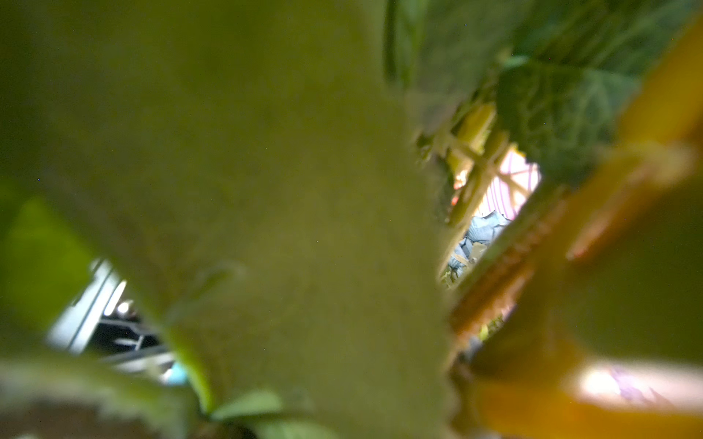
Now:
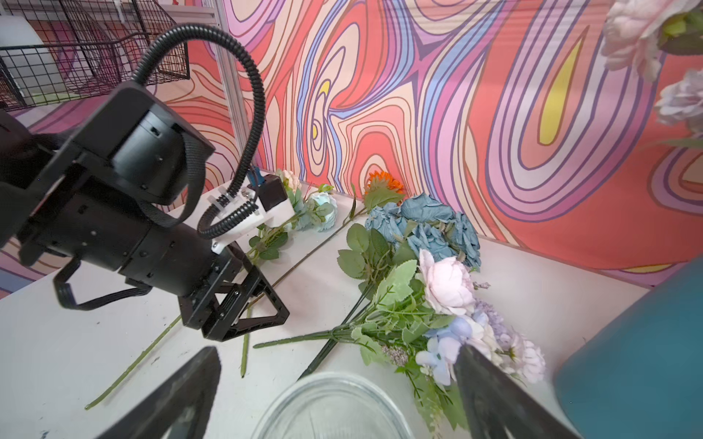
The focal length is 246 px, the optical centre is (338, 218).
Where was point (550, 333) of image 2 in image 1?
out of view
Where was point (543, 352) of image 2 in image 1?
out of view
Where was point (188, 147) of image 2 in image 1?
moved
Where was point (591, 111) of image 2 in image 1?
out of view
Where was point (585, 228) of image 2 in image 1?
out of view
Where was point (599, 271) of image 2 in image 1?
out of view
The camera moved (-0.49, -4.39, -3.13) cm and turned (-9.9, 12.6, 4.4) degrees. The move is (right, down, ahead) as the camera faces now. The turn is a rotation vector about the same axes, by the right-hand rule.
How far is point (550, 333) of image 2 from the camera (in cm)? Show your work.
Same point in image 1: out of view, so can't triangulate
Depth by eye: about 33.4 cm
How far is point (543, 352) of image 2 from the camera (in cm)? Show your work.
Same point in image 1: out of view, so can't triangulate
Depth by eye: about 31.4 cm
